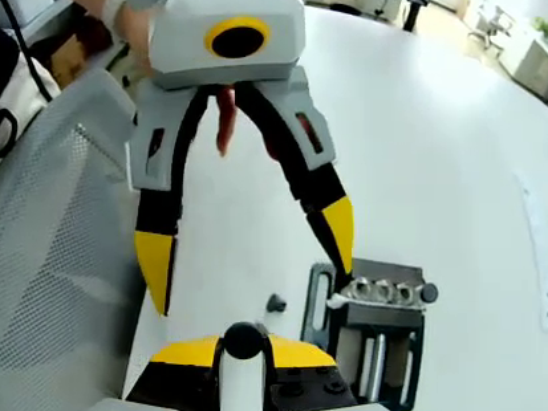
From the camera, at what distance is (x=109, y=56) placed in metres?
1.349

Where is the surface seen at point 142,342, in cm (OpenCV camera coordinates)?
(-12.4, 13.5, 22.9)

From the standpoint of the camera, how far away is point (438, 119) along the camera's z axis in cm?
43.2

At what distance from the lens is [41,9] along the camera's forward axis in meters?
0.741

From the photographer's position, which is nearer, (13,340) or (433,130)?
(13,340)

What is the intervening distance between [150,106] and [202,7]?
0.222 feet

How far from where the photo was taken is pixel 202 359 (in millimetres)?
81

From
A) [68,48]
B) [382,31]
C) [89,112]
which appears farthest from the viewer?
[68,48]

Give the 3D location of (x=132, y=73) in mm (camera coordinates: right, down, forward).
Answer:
(-885, -855, 1495)

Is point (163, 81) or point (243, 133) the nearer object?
point (163, 81)

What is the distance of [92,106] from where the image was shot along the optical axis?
216 millimetres

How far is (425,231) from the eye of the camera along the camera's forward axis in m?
0.321

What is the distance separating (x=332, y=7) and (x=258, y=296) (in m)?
2.736

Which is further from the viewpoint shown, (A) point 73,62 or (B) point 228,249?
(A) point 73,62

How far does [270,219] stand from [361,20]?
2.076 feet

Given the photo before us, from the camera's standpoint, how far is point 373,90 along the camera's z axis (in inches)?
17.47

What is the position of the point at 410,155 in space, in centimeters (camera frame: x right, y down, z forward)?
(20.4, -7.2, 37.9)

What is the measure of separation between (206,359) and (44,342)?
220mm

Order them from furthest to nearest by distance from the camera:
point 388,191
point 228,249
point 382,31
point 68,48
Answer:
1. point 68,48
2. point 382,31
3. point 388,191
4. point 228,249

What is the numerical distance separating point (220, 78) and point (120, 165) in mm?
202

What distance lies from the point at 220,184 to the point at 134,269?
141 millimetres

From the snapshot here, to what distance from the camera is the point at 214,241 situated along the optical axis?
0.946ft

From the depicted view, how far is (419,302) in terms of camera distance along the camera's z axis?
22.8 cm
